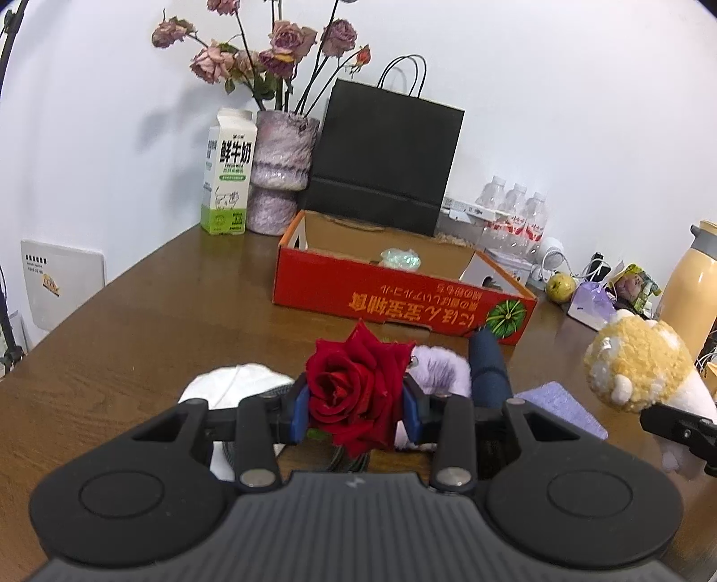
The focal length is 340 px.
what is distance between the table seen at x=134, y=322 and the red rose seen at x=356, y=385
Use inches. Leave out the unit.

10.6

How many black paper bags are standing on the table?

There is one black paper bag.

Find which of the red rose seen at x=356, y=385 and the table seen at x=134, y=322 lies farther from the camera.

table

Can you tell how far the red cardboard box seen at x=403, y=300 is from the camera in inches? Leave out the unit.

15.0

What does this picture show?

It shows a gripper holding a red flower over a wooden table with a box, a bag, a vase of flowers and other household objects.

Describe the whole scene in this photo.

A dark gripper holds a red flower above a brown wooden table cluttered with various items. Behind it are a red open box, a black paper bag, a milk carton, and a vase of dusty pink flowers against a white wall. Clear bottles and other small objects sit toward the right side.

